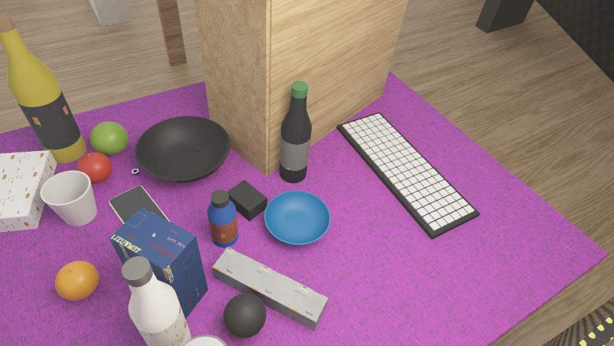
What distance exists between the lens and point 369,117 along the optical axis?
99.9 cm

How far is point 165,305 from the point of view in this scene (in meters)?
0.499

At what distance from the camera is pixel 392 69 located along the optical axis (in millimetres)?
2519

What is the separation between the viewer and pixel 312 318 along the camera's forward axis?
621 millimetres

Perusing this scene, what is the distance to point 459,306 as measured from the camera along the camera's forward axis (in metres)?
0.696

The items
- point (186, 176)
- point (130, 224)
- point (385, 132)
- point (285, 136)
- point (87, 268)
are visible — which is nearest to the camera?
point (130, 224)

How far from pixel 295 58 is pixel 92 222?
0.486 meters

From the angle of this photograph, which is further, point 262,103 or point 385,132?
point 385,132

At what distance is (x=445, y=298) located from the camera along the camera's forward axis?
0.705 m

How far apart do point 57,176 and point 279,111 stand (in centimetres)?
42.1

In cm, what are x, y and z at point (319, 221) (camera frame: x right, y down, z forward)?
(2.5, 9.5, 78.2)

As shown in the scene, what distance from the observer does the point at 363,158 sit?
0.915 meters

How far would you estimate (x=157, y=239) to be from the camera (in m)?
0.545

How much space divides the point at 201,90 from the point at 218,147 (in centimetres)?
24.3

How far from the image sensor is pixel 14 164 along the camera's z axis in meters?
0.777

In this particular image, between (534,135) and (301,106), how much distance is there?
1940mm

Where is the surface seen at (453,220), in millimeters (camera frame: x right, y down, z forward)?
(295, 96, 801)

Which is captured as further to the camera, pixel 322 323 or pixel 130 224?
pixel 322 323

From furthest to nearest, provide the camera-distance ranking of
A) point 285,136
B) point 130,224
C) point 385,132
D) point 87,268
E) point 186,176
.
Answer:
1. point 385,132
2. point 186,176
3. point 285,136
4. point 87,268
5. point 130,224

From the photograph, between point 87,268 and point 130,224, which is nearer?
point 130,224

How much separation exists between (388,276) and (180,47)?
2.015m

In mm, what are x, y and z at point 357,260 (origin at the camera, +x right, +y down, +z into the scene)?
(94, 163, 741)

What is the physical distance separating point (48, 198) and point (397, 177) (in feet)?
2.222
